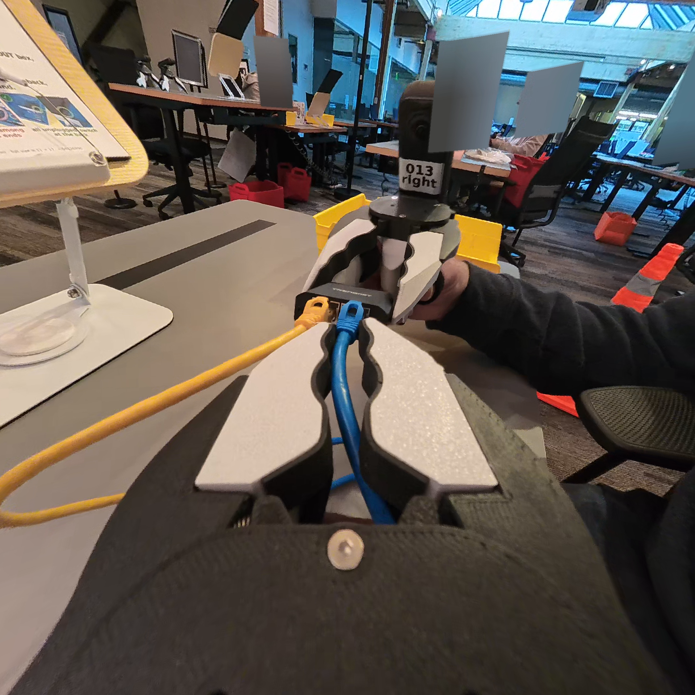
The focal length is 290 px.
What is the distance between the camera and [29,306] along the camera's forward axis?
14.28 inches

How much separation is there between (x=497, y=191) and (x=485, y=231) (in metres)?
1.90

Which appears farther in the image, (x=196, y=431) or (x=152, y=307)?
(x=152, y=307)

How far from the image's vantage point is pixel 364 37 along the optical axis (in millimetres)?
3194

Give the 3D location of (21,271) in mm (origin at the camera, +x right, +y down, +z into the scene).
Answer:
(-482, -112, 431)

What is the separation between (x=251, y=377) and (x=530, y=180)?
8.522 feet

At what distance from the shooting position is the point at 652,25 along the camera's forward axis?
4.82 m

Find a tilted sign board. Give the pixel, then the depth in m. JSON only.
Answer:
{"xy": [56, 124], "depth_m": 0.269}

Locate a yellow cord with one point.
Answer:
(210,379)

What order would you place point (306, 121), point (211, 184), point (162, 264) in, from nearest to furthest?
point (162, 264) < point (306, 121) < point (211, 184)

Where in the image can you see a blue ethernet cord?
(344, 379)

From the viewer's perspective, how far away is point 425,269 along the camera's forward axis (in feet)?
0.65

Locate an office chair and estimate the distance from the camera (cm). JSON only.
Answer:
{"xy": [635, 425], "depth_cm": 24.2}

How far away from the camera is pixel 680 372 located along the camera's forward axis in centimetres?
28.1

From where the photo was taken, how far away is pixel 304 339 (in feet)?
0.36

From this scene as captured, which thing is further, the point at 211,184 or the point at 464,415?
the point at 211,184

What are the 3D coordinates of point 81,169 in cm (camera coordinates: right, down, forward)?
(-23.9, -16.0, 26.2)

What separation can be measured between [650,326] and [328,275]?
0.34 meters

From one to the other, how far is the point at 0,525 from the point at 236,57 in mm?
3029

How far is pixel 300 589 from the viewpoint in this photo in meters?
0.04

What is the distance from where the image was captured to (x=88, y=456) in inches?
9.30
